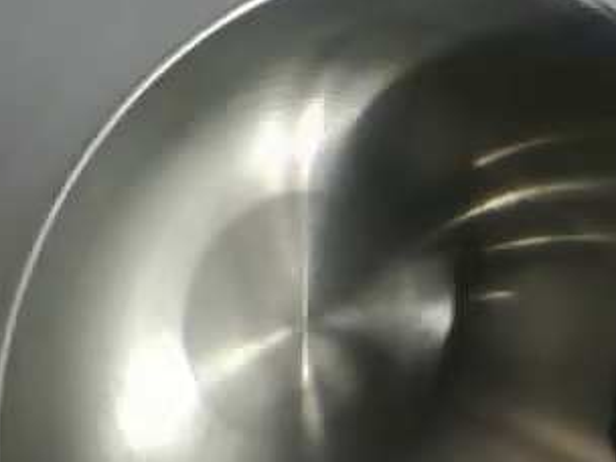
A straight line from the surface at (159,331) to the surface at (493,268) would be 0.104 m long.
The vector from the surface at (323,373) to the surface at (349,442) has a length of 0.023 m.
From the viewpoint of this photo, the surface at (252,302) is 0.328 m away.
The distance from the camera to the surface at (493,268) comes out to 0.328 m.
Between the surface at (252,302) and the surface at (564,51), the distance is 0.123 m.
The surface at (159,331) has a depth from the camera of 0.317 m.
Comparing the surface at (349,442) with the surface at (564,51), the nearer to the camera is the surface at (564,51).
